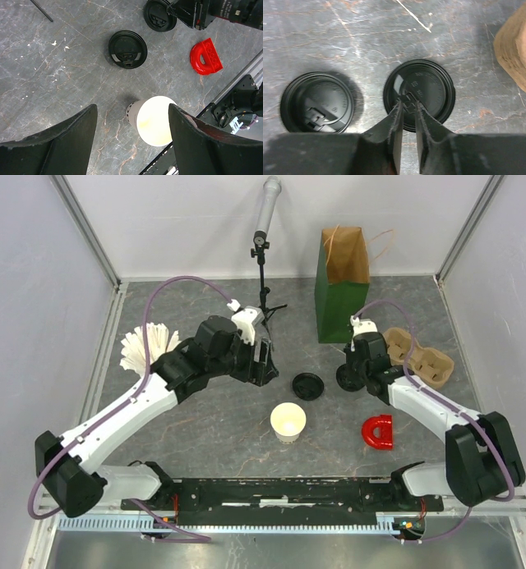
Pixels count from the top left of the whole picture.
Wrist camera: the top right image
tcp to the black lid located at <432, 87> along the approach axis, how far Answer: 50 mm
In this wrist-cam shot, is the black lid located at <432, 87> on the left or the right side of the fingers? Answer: Right
